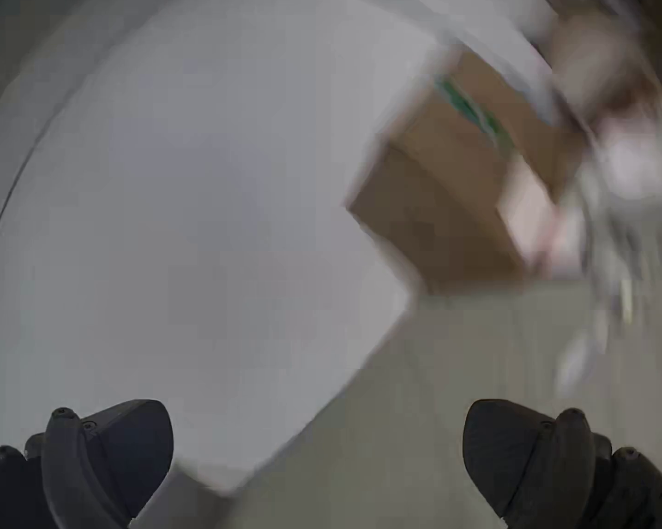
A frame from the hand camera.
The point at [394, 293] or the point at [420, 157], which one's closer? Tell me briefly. Closer: the point at [420, 157]
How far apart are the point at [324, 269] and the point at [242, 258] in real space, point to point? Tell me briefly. Roughly 36.8cm.
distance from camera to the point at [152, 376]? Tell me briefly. Looks like 103.3cm.
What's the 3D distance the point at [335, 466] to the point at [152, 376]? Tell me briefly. 99.5cm or so.
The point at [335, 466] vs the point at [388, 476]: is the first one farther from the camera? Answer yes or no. Yes
